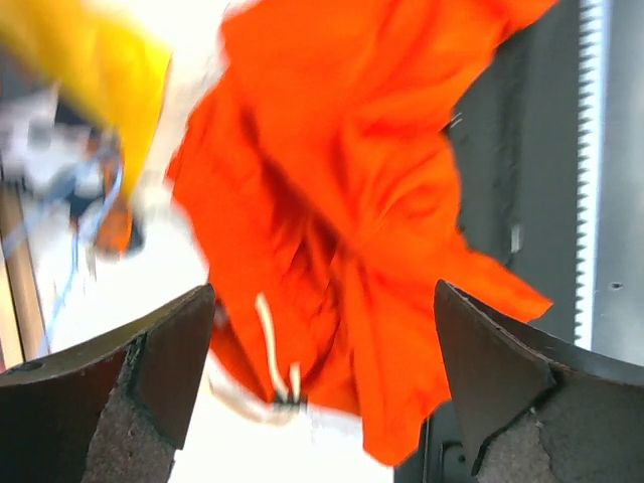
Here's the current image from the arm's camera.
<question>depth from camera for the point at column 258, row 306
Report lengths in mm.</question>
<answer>281mm.</answer>
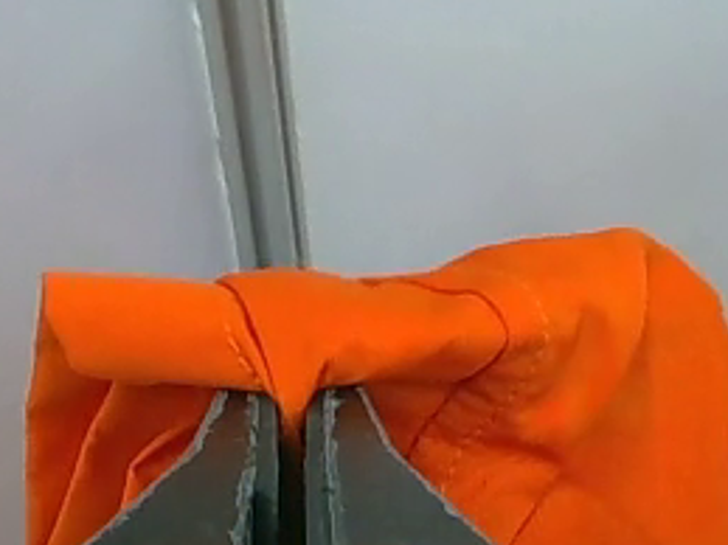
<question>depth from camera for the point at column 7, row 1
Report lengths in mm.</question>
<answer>340mm.</answer>
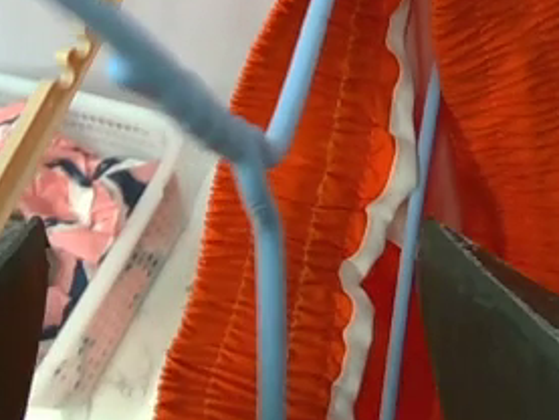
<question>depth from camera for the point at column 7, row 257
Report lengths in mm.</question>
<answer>123mm.</answer>
